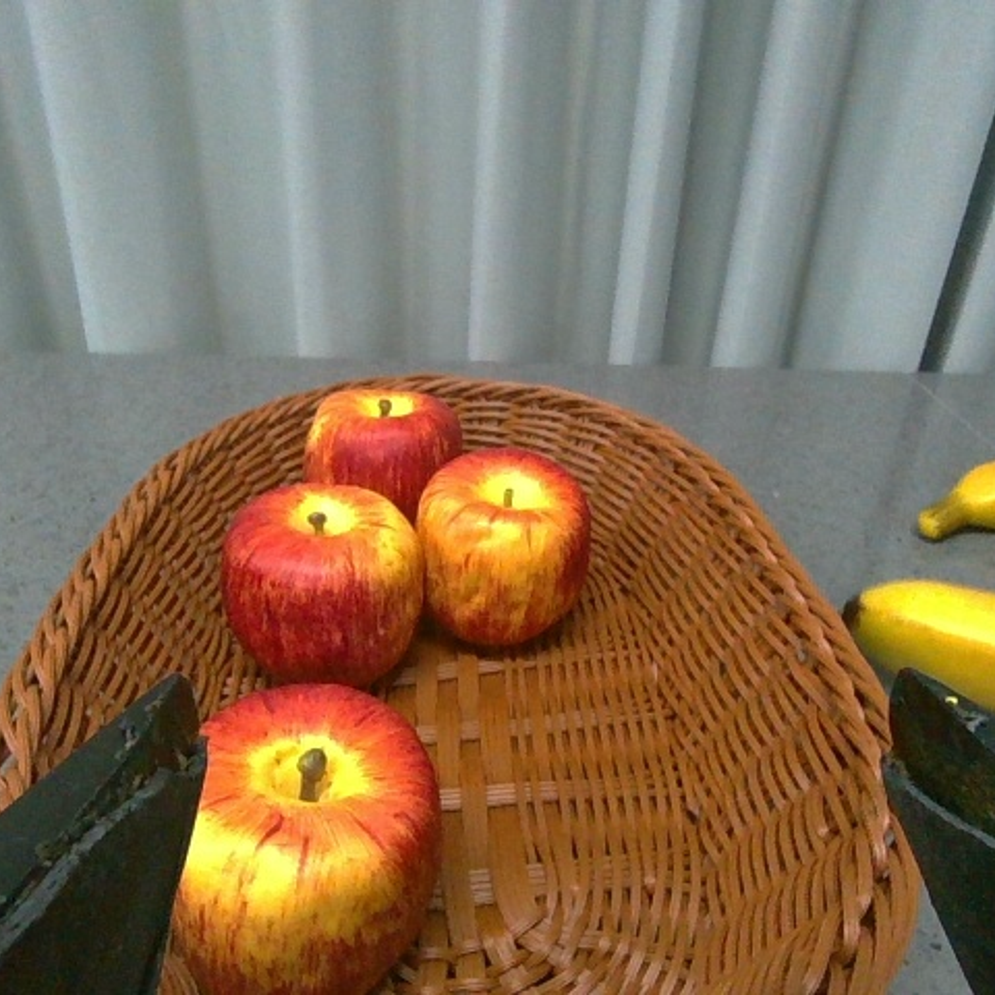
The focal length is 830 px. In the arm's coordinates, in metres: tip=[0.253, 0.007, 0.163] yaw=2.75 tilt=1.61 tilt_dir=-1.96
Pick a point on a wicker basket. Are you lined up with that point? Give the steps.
Wicker basket: pixel (765, 604)
Where the gripper would land if lowered vertically: below the image
Gap right in the image ≈ 0.096 m
Gap up in the image ≈ 0.146 m
Image right, in the arm's axes = (cos(yaw), sin(yaw)) = (cos(2.75), sin(2.75)) = (-0.924, 0.382)
Image up, in the arm's axes = (-sin(yaw), cos(yaw)) = (-0.382, -0.924)
Move = gap right × image right + gap up × image up = 0.096 × (-0.924, 0.382) + 0.146 × (-0.382, -0.924) = (-0.144, -0.098) m
Goal = tip + move = (0.253, 0.007) + (-0.144, -0.098) = (0.109, -0.091) m
Length of the move = √((-0.144)² + (-0.098)²) = 0.174 m
Lined up (within 0.02 m)? 0.174 ≥ 0.02, so no
